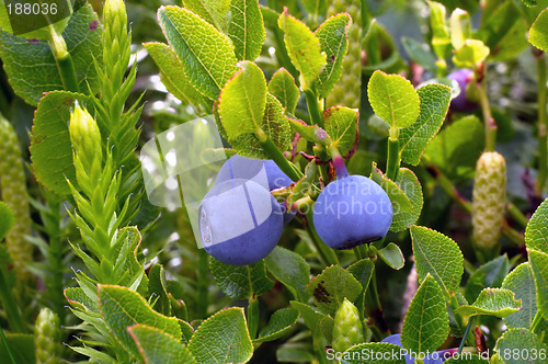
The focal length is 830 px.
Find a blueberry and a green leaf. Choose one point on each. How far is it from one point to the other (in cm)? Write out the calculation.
Blueberry: pixel (239, 222), depth ≈ 7.9 cm
Green leaf: pixel (54, 140), depth ≈ 9.0 cm
Gap in the image plane ≈ 2.2 cm
Depth gap = 9.0 - 7.9 = 1.1 cm
Total distance = sqrt(gap in the image plane^2 + depth gap^2) = sqrt(2.2^2 + 1.1^2) = 2.5 cm
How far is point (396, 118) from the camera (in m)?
0.08
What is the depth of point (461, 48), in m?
0.11
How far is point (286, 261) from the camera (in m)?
0.09
